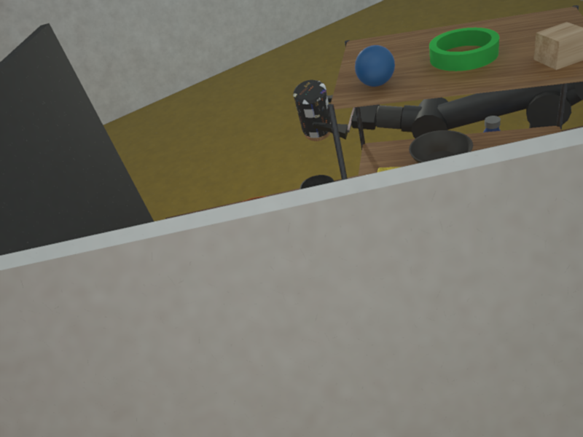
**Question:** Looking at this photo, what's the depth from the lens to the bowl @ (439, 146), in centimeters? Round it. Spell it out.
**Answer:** Ninety-two centimetres.

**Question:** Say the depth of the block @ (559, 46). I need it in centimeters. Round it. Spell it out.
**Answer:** Sixty-one centimetres.

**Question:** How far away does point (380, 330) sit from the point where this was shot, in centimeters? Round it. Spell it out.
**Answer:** Forty-seven centimetres.

